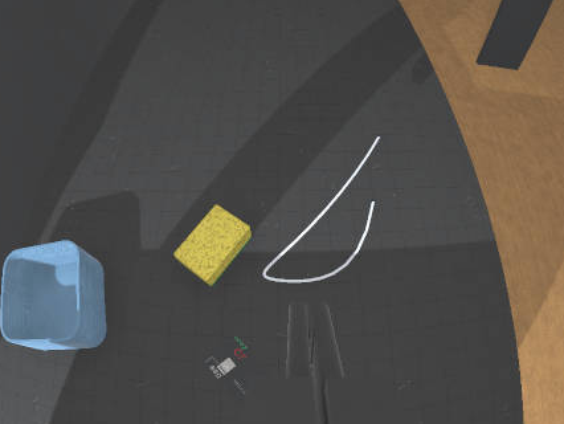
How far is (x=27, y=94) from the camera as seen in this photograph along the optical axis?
1.820 feet

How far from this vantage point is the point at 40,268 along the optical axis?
435 mm

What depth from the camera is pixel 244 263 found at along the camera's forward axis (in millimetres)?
446

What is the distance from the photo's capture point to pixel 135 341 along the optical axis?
396mm

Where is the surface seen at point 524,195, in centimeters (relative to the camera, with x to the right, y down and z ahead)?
(117.0, -5.0, 132.6)

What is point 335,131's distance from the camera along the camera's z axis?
1.783ft

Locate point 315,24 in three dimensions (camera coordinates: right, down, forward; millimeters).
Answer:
(79, -435, 695)

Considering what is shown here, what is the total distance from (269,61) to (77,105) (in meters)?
0.422

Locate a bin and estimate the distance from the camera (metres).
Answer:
(53,297), 0.415 metres

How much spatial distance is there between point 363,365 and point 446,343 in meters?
0.116

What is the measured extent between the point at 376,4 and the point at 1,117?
93.3 centimetres

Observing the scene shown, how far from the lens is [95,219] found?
0.478 meters

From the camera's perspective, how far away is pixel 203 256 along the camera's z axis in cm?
41.3

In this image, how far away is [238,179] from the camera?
0.505 metres

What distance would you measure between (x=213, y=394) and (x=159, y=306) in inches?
5.30

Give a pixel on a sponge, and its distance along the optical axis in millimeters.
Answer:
(213, 245), 419 millimeters
